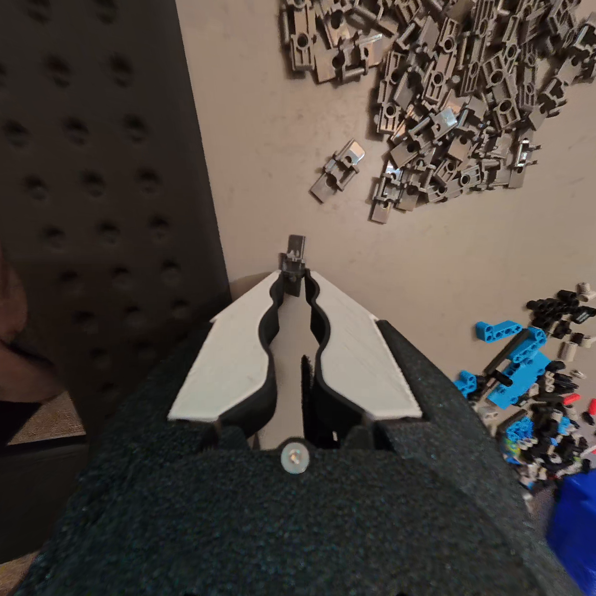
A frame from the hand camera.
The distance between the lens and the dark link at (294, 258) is 5.9 inches.
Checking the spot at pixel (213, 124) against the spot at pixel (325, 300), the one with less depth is the spot at pixel (325, 300).
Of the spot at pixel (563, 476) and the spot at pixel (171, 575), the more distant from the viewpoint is the spot at pixel (563, 476).
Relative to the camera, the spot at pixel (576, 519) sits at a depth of 9.7 inches.
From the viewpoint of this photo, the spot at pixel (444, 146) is 6.0 inches away.
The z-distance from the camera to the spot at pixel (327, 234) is 6.3 inches.
